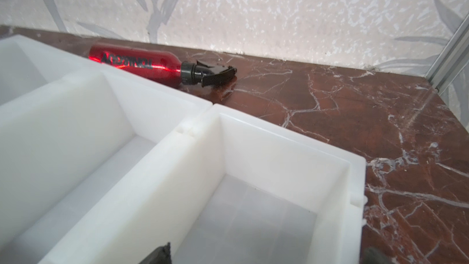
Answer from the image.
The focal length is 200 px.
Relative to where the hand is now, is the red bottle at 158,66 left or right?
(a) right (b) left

(b) left

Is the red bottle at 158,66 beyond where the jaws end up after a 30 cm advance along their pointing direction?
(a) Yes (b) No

(b) No

